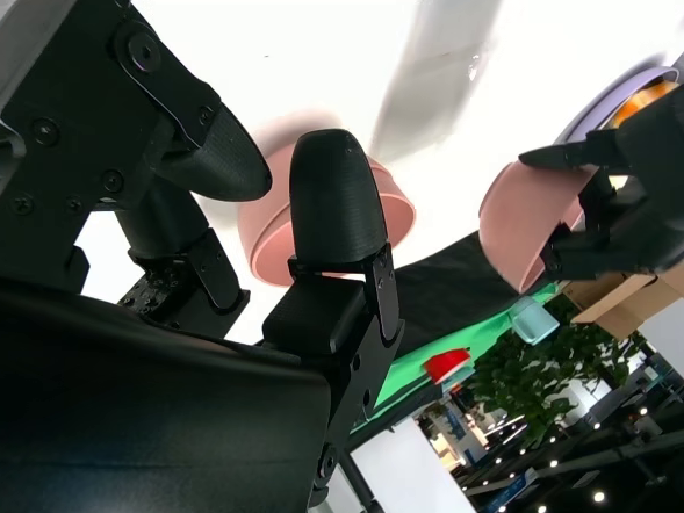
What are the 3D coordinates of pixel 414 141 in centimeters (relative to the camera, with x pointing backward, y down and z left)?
(-43.3, -10.8, -6.8)

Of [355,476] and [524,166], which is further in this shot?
[355,476]

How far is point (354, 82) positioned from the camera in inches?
12.73

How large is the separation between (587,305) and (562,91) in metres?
1.56

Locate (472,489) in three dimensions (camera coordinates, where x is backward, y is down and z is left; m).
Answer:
(-4.778, 2.482, -1.385)

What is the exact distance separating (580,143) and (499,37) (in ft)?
0.46

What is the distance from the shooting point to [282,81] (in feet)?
0.93

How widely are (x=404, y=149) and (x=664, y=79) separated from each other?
0.41 m

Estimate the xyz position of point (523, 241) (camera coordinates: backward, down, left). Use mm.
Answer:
(-326, -10, -129)

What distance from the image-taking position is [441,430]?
466.2cm

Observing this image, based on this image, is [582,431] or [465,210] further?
[582,431]

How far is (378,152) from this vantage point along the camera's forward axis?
41.3 centimetres

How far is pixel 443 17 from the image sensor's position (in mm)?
324

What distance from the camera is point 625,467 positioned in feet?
14.05

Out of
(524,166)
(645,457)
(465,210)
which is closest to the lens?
(524,166)

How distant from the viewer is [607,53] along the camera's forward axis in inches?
20.86

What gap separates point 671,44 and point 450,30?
19.06 inches

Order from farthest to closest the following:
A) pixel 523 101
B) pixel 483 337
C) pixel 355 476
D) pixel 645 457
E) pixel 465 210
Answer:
1. pixel 645 457
2. pixel 483 337
3. pixel 355 476
4. pixel 465 210
5. pixel 523 101

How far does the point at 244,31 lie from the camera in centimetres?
24.2

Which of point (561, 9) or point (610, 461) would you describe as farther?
point (610, 461)

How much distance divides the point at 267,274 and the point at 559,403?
3.85 m

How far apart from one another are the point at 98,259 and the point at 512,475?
536.7cm

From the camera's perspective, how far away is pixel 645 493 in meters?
4.13
